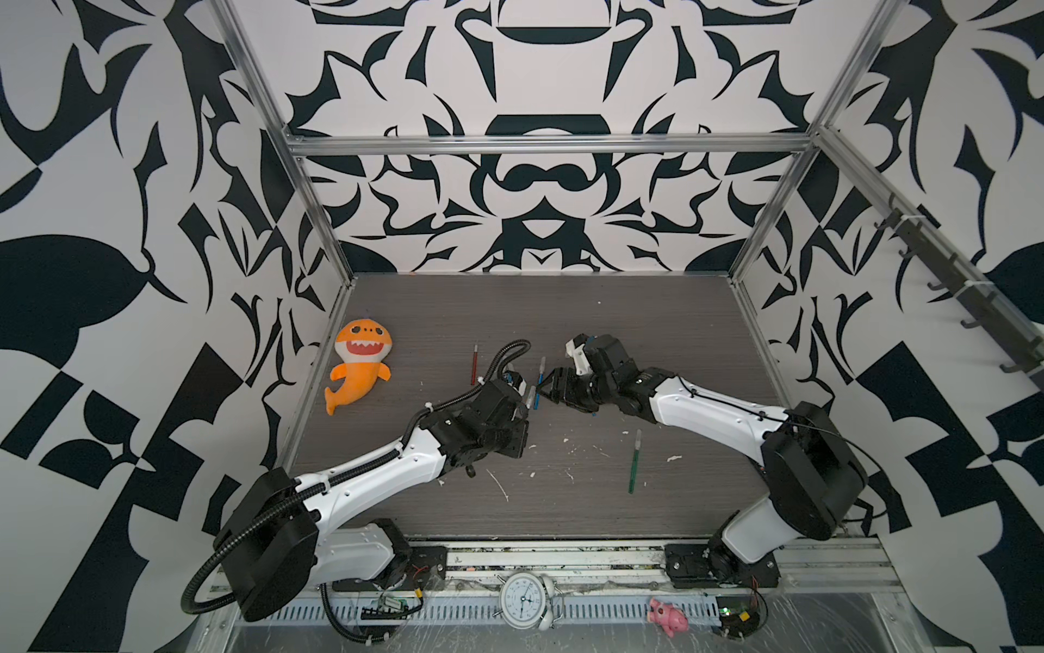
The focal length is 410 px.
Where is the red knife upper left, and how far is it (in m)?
(473, 366), 1.024 m
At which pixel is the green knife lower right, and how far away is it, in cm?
(636, 452), 88.8 cm
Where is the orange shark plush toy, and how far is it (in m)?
(362, 345), 0.971 m
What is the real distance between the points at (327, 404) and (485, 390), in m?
0.493
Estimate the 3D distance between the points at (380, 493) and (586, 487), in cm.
49.1
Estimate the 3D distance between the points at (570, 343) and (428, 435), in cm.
37.3
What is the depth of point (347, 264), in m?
1.240
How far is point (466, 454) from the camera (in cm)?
58.3
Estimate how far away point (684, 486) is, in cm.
85.2
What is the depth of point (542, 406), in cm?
97.4
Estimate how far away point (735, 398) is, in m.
0.553
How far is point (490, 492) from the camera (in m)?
0.852
